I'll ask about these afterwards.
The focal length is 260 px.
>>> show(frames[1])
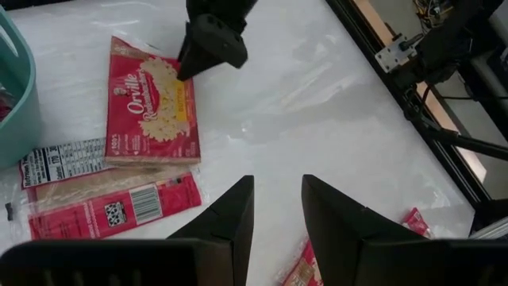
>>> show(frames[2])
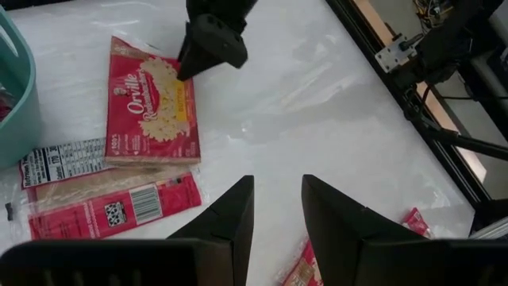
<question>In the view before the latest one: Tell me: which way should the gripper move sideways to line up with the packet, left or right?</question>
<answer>left</answer>
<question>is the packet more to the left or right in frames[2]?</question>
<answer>left</answer>
